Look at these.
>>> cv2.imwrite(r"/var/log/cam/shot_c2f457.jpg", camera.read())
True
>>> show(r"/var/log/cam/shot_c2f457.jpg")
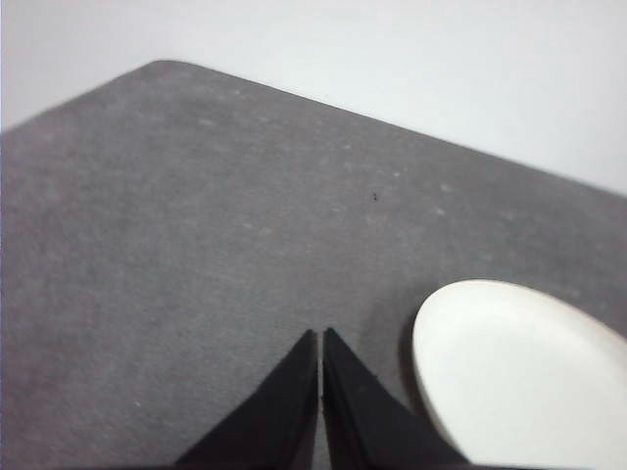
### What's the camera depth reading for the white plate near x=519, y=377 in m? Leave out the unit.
0.310

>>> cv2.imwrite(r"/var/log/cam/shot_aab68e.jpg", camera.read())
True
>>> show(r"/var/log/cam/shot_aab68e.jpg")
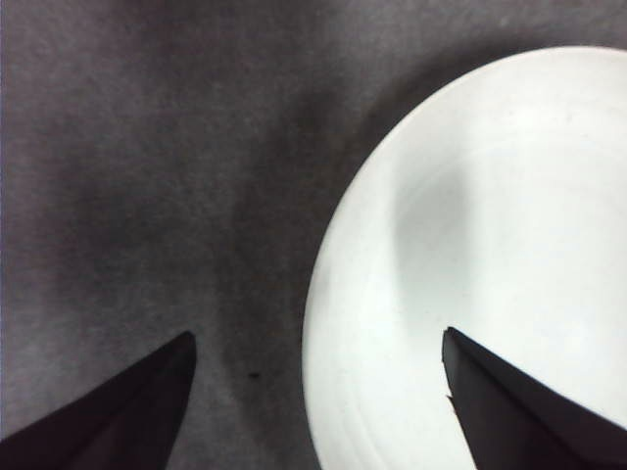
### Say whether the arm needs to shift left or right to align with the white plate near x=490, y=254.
right

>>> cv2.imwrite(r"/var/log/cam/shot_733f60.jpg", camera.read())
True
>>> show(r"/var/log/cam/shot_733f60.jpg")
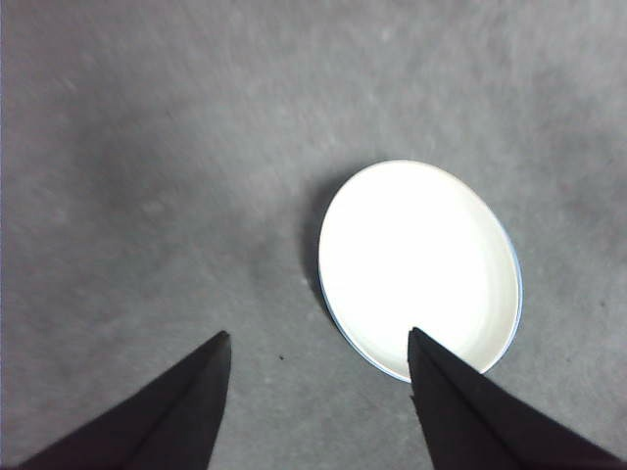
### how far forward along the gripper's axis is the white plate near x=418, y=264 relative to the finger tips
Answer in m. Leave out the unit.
0.291

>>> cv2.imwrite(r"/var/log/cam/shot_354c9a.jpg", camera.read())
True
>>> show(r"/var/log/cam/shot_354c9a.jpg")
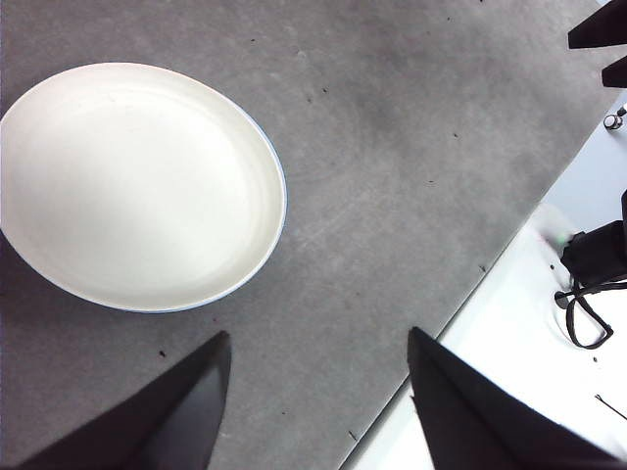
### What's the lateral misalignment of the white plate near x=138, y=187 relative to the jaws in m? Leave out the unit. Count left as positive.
0.140

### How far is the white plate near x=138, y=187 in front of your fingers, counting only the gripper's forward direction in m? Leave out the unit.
0.228

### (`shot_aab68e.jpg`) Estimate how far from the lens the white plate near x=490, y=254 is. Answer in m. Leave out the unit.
0.176

